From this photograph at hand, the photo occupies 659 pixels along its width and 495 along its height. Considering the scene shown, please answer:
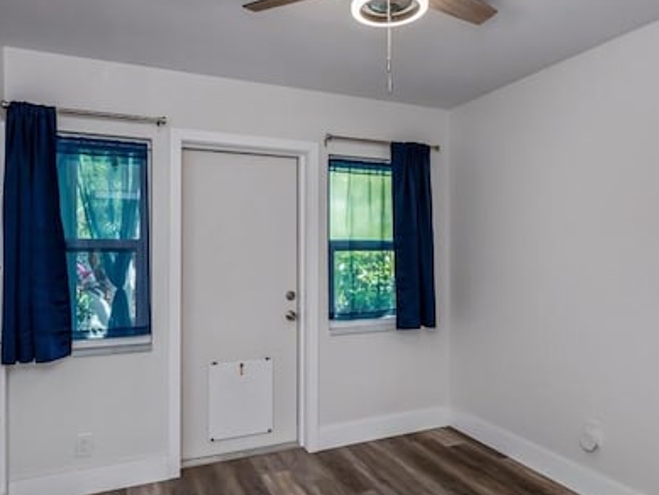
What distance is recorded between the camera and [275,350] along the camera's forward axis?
3.29 meters

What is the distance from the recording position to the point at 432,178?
3.70m

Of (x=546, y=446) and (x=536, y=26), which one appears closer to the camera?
(x=536, y=26)

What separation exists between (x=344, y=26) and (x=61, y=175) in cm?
173

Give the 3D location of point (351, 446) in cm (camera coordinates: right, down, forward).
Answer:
(16, 140, 330)

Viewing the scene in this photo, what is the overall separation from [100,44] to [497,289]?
2822mm

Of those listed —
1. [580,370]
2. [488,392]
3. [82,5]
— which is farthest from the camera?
[488,392]

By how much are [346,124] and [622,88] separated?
1.69 meters

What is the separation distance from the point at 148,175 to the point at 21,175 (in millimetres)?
643

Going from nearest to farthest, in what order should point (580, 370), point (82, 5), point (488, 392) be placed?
point (82, 5) < point (580, 370) < point (488, 392)

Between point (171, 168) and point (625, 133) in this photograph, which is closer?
point (625, 133)

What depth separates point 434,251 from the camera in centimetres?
366

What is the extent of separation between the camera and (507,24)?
2.33 m

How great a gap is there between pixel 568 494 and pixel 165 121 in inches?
124

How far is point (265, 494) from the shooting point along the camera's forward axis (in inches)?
105

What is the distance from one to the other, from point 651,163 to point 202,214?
252cm

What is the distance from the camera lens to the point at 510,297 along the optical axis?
3145 mm

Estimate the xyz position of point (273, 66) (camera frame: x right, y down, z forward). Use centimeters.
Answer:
(-33, -108, 288)

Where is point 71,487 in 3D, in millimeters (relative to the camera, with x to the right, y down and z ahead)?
(-1434, 1339, 2644)

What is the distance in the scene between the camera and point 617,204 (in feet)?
8.16

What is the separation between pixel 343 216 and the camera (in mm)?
3398

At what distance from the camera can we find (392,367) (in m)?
3.53

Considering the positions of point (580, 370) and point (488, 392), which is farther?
point (488, 392)
